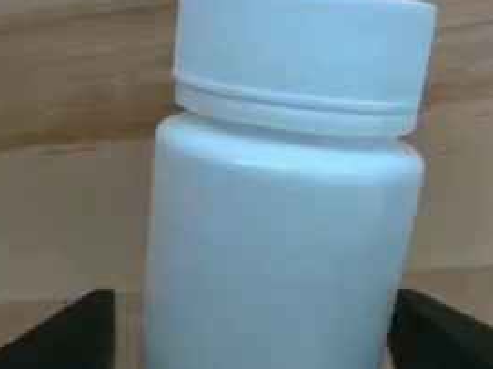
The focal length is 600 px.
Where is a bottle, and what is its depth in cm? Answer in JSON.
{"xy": [288, 171], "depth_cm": 7.4}
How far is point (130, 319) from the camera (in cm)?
12.2
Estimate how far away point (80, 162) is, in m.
0.111
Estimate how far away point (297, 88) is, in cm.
7.3
